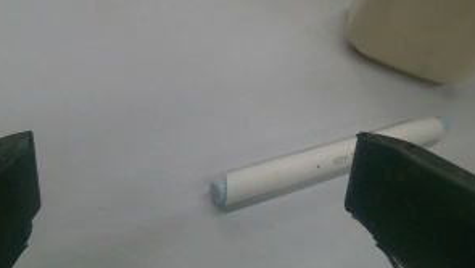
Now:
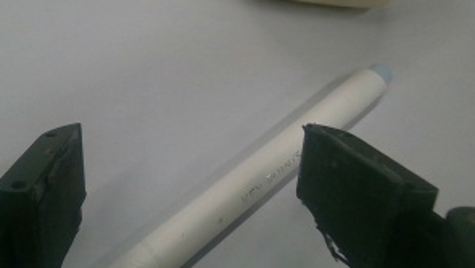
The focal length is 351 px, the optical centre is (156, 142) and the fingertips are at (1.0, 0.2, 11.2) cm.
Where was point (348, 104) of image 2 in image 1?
[409, 135]
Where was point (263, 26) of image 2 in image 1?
[358, 75]
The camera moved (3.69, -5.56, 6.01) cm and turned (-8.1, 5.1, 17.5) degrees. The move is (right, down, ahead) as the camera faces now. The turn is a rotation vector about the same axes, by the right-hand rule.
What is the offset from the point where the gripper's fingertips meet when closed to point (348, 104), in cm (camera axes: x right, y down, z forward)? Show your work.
Match in image 1: (409, 135)
Lens distortion: small
Without the rotation = (409, 135) rotated by (8.1, -5.1, -17.5) degrees = (350, 18)
Parallax in y = 18 - 104 = -86 px
Pixels from centre = 18 - 142 = -124 px
Depth = (focal length * move down - pixels from centre * move ahead) / parallax = (351 * (-5.56) - (-124) * 6.01) / (-86) = (-1951.56 - (-745.24)) / (-86) = -1206.32 / (-86) = 14.0 cm
Right of the camera = (x - centre x) * depth / focal length = (348 - 156) * 14.0 / 351 = 7.7 cm
Down from the camera = (y - centre y) * depth / focal length = (104 - 142) * 14.0 / 351 = -1.5 cm
From the fingertips = (right, down, depth) - fingertips = (7.7, -1.5, 14.0) - (1.0, 0.2, 11.2) = (6.7, -1.7, 2.8) cm
Would closing now pinch that exact spot? no
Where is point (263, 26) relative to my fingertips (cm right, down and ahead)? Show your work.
Match in image 1: (358, 75)
Lens distortion: small
Without the rotation = (358, 75) rotated by (8.1, -5.1, -17.5) degrees = (291, -28)
Parallax in y = -28 - 26 = -54 px
Pixels from centre = -28 - 142 = -170 px
Depth = (focal length * move down - pixels from centre * move ahead) / parallax = (351 * (-5.56) - (-170) * 6.01) / (-54) = (-1951.56 - (-1021.7)) / (-54) = -929.86 / (-54) = 17.2 cm
Right of the camera = (x - centre x) * depth / focal length = (263 - 156) * 17.2 / 351 = 5.2 cm
Down from the camera = (y - centre y) * depth / focal length = (26 - 142) * 17.2 / 351 = -5.7 cm
From the fingertips = (right, down, depth) - fingertips = (5.2, -5.7, 17.2) - (1.0, 0.2, 11.2) = (4.2, -5.9, 6.0) cm
Would closing now pinch that exact spot? no
